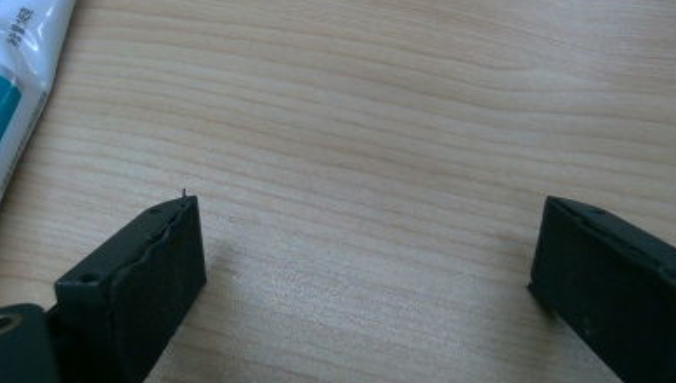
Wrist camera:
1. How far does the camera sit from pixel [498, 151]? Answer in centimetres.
around 11.7 cm
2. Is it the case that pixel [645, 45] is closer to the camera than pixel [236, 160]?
no
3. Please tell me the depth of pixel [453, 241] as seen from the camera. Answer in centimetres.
around 10.3 cm
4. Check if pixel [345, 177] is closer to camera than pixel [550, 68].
yes
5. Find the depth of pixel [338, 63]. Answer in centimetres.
around 13.4 cm
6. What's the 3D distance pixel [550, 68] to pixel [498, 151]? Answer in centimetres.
around 4.4 cm
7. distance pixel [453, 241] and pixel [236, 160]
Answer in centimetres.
around 6.8 cm
